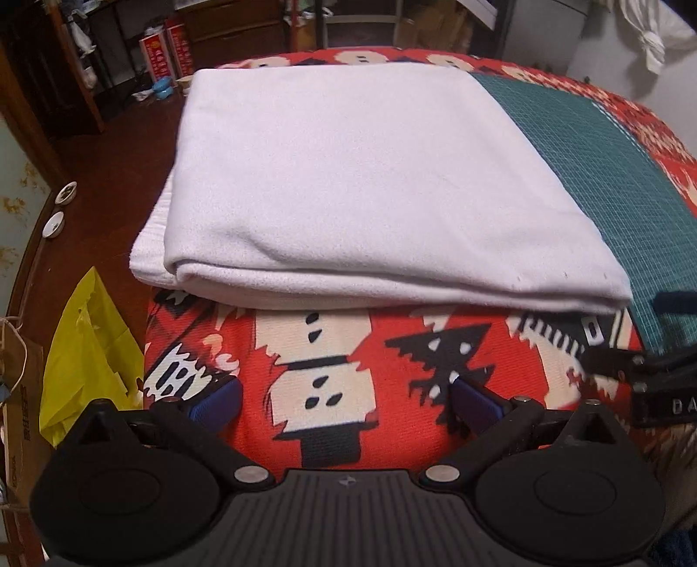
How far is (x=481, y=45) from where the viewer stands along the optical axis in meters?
1.235

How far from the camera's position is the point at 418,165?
0.167 m

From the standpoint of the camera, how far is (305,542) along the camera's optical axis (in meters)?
0.043

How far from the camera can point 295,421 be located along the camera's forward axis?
0.136m

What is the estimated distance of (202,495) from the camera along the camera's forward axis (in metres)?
0.051

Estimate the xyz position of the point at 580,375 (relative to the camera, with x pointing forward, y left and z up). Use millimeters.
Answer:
(144, -130, -41)

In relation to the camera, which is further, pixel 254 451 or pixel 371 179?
pixel 371 179

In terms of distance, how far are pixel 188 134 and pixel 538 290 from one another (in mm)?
217

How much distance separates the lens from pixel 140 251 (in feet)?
0.459

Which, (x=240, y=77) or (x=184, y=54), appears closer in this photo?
(x=240, y=77)

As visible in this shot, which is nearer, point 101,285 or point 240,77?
point 240,77

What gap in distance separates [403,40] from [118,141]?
156.8 centimetres

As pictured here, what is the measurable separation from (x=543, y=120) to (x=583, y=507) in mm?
388

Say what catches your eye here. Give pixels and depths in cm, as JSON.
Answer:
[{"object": "white garment", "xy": [384, 183], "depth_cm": 15.7}, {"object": "patterned red cloth", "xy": [323, 393], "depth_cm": 14.2}]

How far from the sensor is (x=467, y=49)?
1263 millimetres

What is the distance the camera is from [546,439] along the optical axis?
0.075 meters

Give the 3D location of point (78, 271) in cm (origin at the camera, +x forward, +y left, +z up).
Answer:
(78.0, 88.8, 10.3)

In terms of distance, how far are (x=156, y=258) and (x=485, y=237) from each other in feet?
0.541
